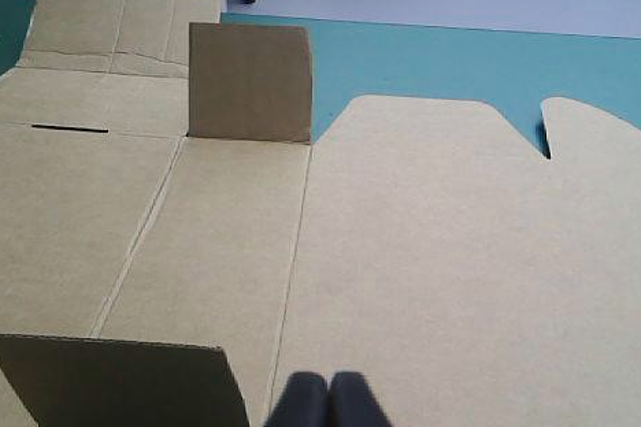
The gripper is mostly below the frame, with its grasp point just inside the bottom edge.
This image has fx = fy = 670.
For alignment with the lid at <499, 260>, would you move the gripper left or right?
Right.

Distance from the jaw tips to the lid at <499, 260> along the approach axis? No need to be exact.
It's 11 inches.

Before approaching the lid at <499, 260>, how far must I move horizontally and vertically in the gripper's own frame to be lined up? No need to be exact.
It's 4 inches to the right and 3 inches down.

